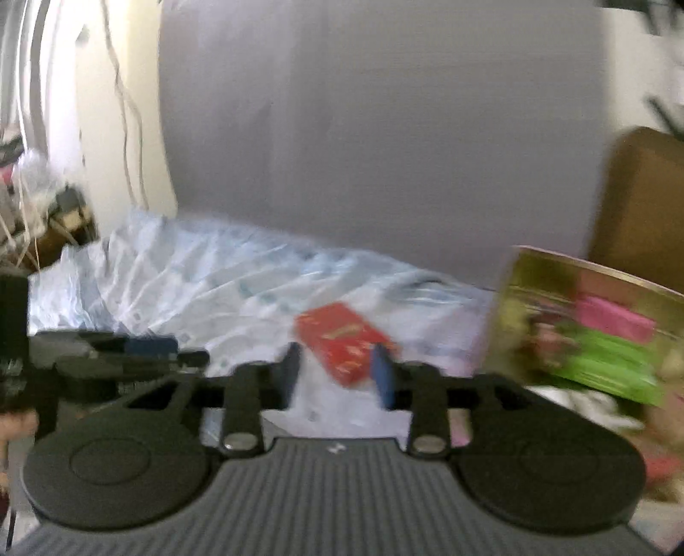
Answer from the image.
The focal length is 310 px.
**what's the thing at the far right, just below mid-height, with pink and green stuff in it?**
an open gold-toned box or bin

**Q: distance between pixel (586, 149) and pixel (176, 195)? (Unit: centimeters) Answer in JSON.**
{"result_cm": 80.0}

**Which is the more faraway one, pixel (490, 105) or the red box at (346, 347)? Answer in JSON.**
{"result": "pixel (490, 105)"}

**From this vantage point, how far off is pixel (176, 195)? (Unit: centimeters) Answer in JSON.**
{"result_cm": 68.6}

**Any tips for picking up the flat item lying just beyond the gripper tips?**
Line the jaws up with its narrower sides and close gently so it doesn't get crushed.

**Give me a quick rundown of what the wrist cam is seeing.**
The gripper's dark fingers are at the bottom, facing a surface covered in rumpled pale blue-and-white fabric with a red item lying on it. An open container of colorful items is on the right, and a hand is holding a dark device at the left edge. A plain grey panel fills much of the background, and the image is a bit blurry.

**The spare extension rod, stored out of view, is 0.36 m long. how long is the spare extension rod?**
0.36 m

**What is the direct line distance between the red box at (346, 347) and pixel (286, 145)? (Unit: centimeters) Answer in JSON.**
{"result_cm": 35.6}

